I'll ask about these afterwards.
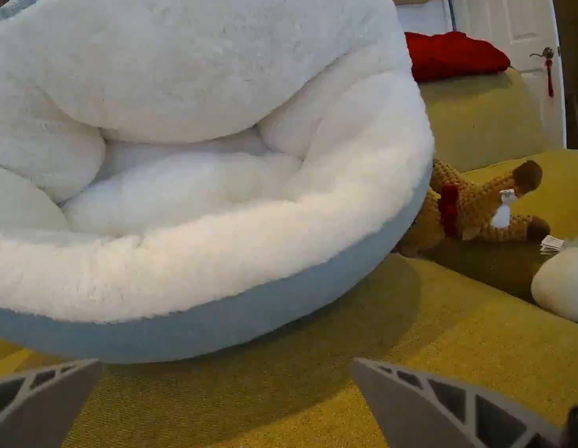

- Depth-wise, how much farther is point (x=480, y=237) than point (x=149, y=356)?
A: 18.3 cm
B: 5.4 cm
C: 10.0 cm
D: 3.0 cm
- A
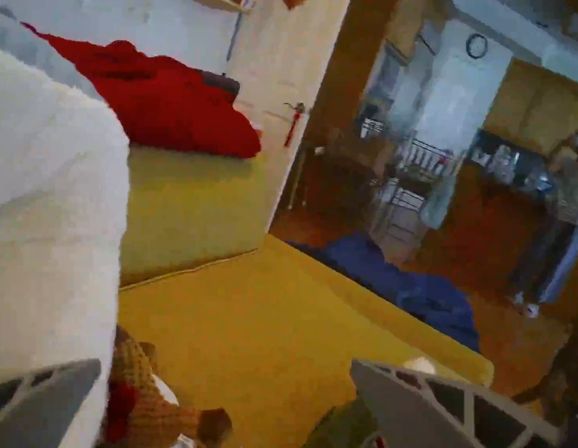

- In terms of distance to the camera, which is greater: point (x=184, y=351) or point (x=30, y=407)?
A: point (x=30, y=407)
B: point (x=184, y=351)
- B
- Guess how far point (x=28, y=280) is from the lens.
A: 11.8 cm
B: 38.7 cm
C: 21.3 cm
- C
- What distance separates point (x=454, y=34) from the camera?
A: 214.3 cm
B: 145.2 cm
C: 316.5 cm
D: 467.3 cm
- D
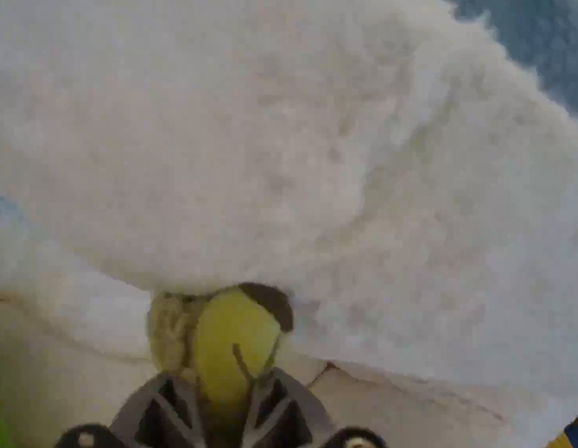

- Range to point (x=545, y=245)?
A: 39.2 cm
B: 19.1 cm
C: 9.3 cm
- C
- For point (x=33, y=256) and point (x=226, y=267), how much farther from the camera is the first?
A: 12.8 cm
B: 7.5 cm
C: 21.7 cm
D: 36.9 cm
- A
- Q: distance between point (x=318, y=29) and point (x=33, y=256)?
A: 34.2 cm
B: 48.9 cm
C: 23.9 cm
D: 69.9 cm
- C
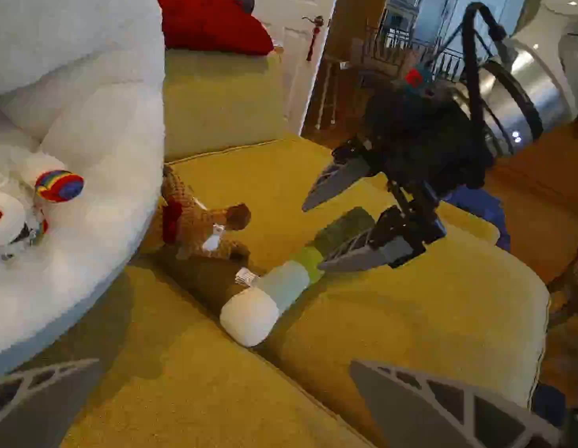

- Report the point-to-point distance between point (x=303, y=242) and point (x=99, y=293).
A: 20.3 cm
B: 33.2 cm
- B
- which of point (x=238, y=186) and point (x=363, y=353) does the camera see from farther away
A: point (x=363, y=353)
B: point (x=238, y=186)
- B
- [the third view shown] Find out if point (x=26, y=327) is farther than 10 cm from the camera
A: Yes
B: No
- A
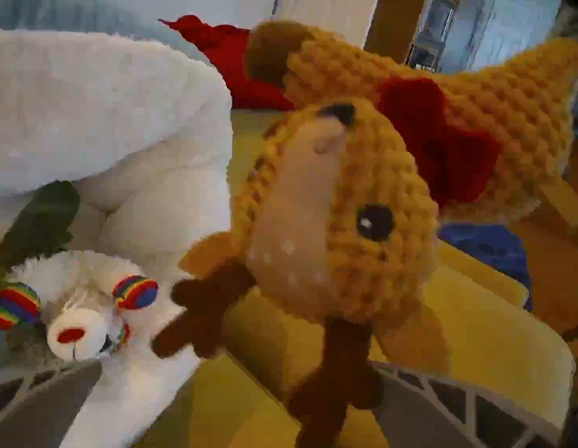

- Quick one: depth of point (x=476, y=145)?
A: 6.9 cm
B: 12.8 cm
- B
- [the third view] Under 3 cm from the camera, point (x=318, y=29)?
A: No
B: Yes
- A
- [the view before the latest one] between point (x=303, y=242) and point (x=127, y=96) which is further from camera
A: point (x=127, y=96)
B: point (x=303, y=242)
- B
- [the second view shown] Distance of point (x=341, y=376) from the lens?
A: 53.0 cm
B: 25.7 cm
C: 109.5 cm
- A
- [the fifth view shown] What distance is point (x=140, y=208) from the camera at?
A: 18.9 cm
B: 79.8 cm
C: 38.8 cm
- C
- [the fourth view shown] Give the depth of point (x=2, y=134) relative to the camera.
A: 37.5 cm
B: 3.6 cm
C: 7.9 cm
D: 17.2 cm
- A
